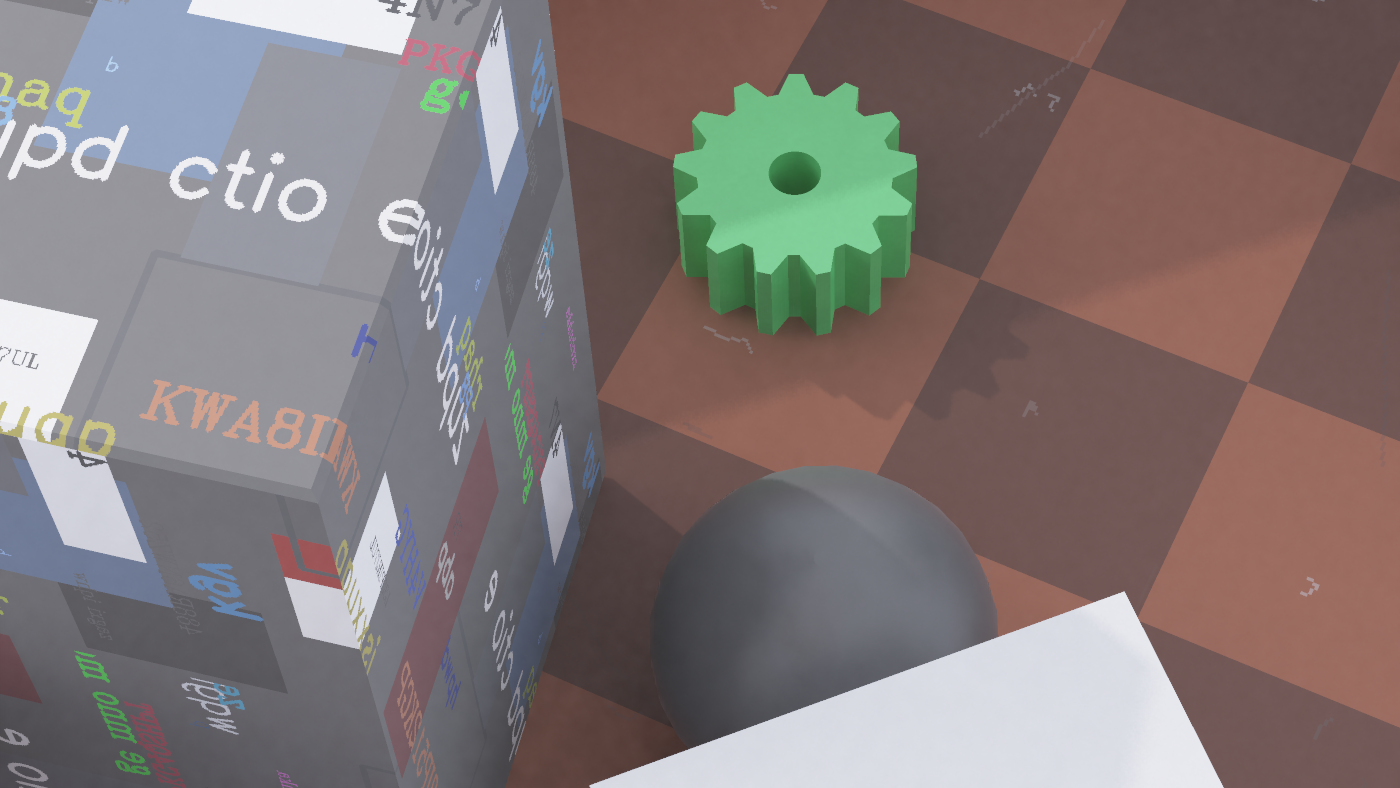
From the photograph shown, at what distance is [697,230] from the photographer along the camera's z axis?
0.410 m

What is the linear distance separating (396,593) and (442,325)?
1.04 inches

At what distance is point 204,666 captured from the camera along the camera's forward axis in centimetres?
31.5

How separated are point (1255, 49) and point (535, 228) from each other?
0.448 ft

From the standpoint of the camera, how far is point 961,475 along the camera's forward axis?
403 millimetres

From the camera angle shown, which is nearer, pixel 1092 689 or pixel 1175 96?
pixel 1092 689

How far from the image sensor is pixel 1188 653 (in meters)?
0.390

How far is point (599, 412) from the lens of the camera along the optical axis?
0.410 m

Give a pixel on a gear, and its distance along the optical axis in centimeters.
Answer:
(795, 205), 40.7 centimeters

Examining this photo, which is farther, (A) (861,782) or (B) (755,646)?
(B) (755,646)

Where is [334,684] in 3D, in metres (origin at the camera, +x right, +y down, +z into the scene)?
(-0.035, 0.028, 0.311)

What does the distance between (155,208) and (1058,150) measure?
16.7 cm

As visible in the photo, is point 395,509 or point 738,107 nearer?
point 395,509

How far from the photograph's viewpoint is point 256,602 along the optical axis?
11.77 inches

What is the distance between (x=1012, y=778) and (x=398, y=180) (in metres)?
0.086

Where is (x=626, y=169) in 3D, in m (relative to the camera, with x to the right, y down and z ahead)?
(-0.010, -0.030, 0.429)

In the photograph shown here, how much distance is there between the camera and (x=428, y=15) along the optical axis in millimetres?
303

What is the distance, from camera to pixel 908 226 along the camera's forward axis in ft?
1.343
